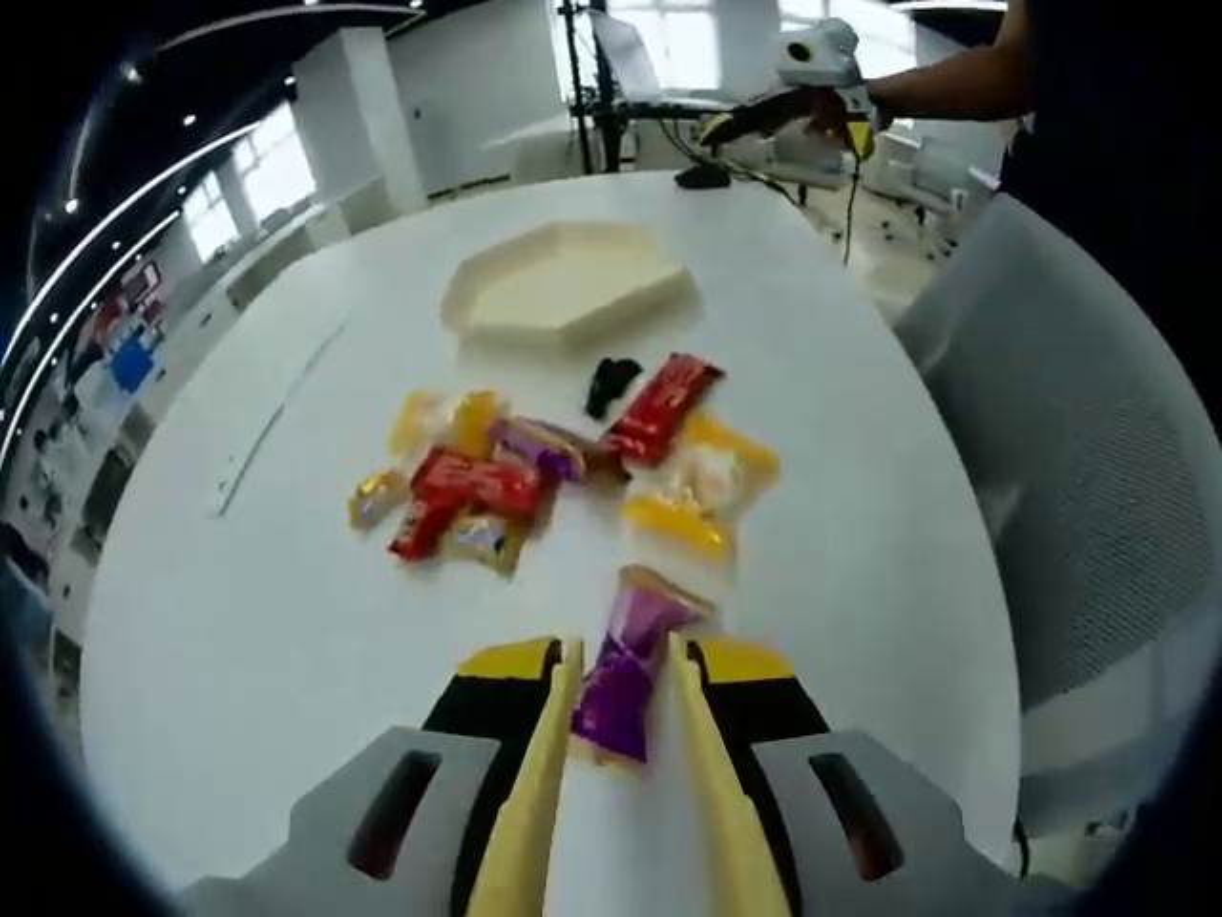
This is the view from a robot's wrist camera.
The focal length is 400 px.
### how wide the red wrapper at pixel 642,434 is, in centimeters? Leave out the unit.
3.0

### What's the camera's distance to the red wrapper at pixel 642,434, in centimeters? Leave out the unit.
21.1

